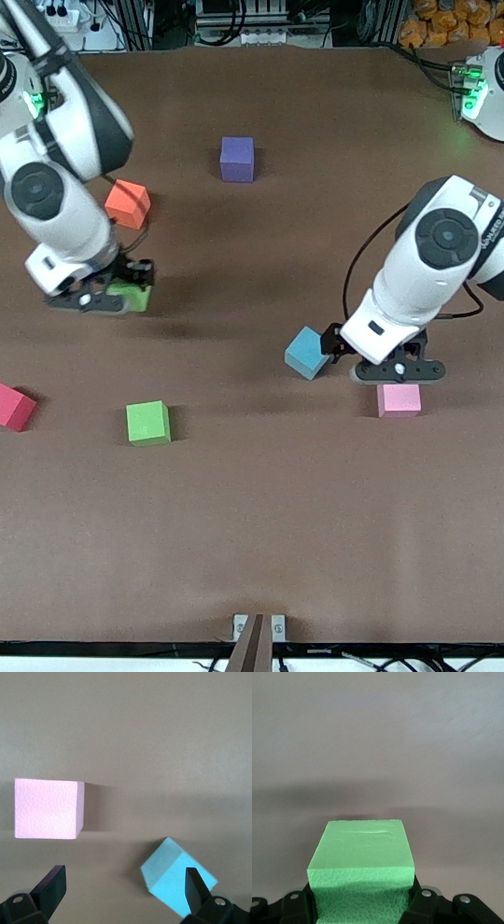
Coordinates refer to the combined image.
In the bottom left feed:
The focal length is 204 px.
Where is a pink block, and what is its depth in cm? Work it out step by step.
Pixel: (47, 809)
Edges: (48, 838), (49, 780)
Apparent size = √((49 − 48)² + (838 − 780)²) = 58 px
Real size ≈ 5.8 cm
Distance = focal length × real size / apparent size = 204 × 5.8 / 58 = 20.4 cm
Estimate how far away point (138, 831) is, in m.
0.28
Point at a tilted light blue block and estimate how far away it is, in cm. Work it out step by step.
Pixel: (171, 874)
Edges: (157, 898), (193, 858)
Apparent size = √((193 − 157)² + (898 − 858)²) = 54 px
Real size ≈ 6.0 cm
Distance = focal length × real size / apparent size = 204 × 6.0 / 54 = 22.7 cm
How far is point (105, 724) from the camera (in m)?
0.26
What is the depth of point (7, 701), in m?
0.24
